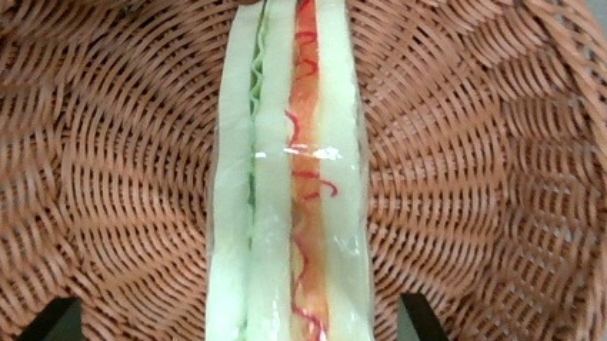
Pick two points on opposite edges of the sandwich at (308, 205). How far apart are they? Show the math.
Actual span ≈ 5.1 cm
Opposite edges: (212, 205), (366, 205)
Span in the image = 366 − 212 = 154 px
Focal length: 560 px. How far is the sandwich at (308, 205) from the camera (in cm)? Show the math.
Depth = focal length × actual span / span in the image = 560 × 5.1 / 154 = 18.5 cm
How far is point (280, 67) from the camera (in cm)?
20.4
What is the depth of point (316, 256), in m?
0.166
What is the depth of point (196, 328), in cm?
28.3
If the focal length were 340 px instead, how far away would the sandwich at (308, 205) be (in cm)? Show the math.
Depth = focal length × actual span / span in the image = 340 × 5.1 / 154 = 11.3 cm
